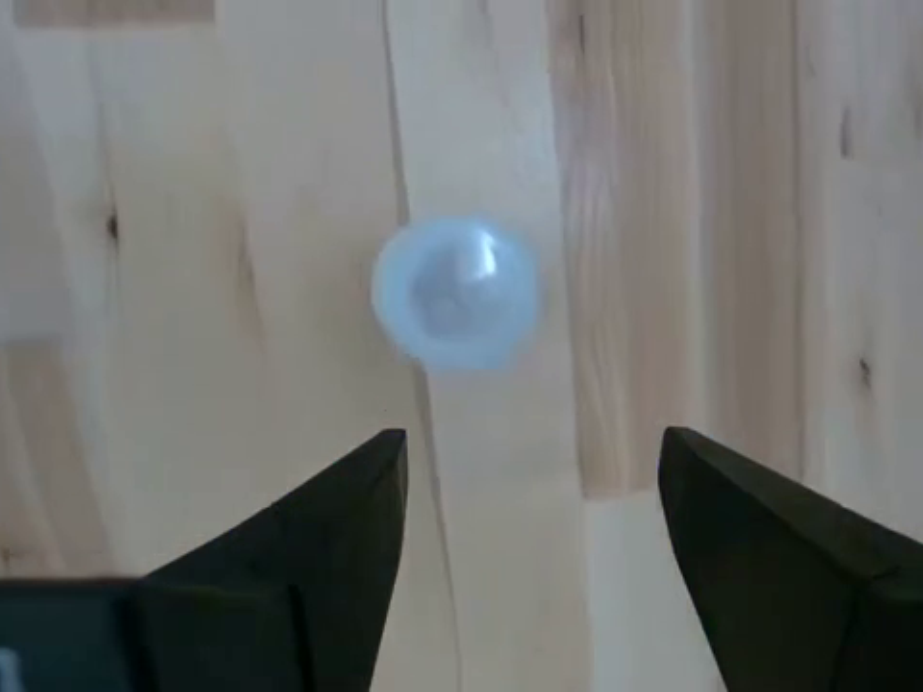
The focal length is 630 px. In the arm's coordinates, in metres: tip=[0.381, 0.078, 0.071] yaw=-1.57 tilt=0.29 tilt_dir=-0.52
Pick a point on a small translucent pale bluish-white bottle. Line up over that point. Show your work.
Small translucent pale bluish-white bottle: at (454, 291)
Where the gripper would land: (473, 381)
Error right in the picture ≈ -0.013 m
Error up in the picture ≈ 0.028 m
Picture right, in the arm's axes = (cos(yaw), sin(yaw)) = (cos(-1.57), sin(-1.57)) = (0.001, -1.000)
Picture up, in the arm's axes = (-sin(yaw), cos(yaw)) = (1.000, 0.001)
Move = error right × picture right + error up × picture up = -0.013 × (0.001, -1.000) + 0.028 × (1.000, 0.001) = (0.028, 0.013) m
New position = tip + move = (0.381, 0.078) + (0.028, 0.013) = (0.409, 0.091) m
Length of the move = √(0.028² + 0.013²) = 0.031 m
Lined up before moving (within 0.02 m)? 0.031 ≥ 0.02, so no
